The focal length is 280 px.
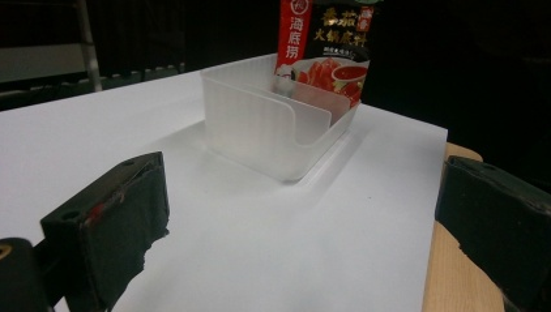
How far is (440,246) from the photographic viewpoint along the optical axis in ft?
0.90

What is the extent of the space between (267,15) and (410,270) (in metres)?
1.38

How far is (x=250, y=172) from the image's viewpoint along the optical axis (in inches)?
12.41

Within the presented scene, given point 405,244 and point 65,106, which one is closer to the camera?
point 405,244

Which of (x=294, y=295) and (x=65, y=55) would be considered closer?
(x=294, y=295)

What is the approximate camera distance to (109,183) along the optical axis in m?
0.07

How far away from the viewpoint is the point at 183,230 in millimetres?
234

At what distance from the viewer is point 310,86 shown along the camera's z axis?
420 mm

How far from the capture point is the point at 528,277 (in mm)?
64

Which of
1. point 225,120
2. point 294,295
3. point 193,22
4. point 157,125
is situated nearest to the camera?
point 294,295

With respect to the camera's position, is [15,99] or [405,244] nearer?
[405,244]

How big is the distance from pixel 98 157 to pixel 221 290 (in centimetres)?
20.6

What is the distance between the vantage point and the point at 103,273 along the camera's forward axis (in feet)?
0.20

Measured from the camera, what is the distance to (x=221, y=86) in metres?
0.28

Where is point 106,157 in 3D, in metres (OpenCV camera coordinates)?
(-0.182, 0.001, 0.301)

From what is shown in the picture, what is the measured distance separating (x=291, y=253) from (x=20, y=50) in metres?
1.74

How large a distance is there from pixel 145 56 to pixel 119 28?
307 mm

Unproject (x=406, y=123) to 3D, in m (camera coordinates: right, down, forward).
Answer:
(0.244, -0.061, 0.524)

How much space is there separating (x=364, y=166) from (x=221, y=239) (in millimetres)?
217

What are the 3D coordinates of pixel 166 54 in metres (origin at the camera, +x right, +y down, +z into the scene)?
(-0.974, -0.911, 2.509)

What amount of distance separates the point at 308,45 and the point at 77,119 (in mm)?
327

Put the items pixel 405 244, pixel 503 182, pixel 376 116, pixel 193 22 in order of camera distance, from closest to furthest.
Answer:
pixel 503 182, pixel 405 244, pixel 376 116, pixel 193 22

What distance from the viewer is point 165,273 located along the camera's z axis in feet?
0.65
